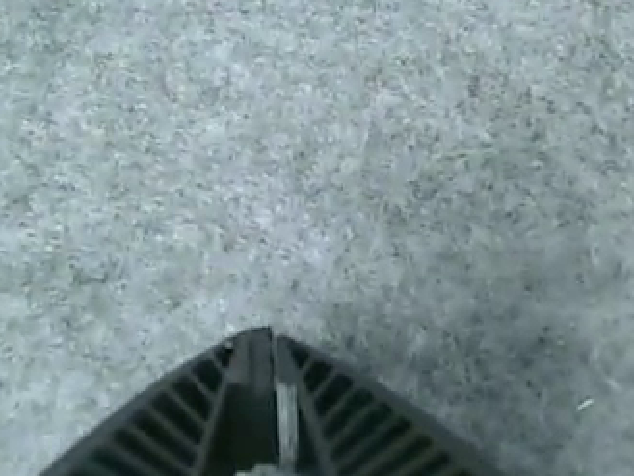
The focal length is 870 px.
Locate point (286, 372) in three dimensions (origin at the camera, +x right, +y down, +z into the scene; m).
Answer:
(-0.004, 0.018, 0.119)

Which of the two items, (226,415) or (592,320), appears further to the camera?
(592,320)

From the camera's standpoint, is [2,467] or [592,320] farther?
[592,320]

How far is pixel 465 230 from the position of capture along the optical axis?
18.7 cm

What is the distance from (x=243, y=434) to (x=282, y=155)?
0.274ft

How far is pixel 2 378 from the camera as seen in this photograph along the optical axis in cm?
16.2

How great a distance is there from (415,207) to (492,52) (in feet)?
0.154

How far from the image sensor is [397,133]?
0.636 feet

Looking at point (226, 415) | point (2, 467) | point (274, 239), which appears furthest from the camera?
point (274, 239)

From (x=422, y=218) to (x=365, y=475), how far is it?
0.095 m

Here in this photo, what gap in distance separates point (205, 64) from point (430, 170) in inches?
2.19

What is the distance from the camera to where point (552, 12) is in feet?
0.701

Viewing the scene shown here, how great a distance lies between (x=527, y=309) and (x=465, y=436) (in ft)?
0.100

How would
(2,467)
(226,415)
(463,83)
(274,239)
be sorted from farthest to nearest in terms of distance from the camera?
1. (463,83)
2. (274,239)
3. (2,467)
4. (226,415)

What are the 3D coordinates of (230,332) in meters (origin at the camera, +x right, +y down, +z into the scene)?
(-0.017, 0.018, 0.171)

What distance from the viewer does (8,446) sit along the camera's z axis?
15.8 cm

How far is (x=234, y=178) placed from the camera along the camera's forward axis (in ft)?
0.603

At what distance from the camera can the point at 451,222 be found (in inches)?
7.36

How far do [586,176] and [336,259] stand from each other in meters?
0.062

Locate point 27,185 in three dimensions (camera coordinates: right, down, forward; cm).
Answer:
(-5.9, -1.1, 17.7)

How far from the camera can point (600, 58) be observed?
0.689 feet

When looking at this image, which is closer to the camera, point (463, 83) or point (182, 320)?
point (182, 320)

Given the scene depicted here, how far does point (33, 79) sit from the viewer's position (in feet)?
0.612
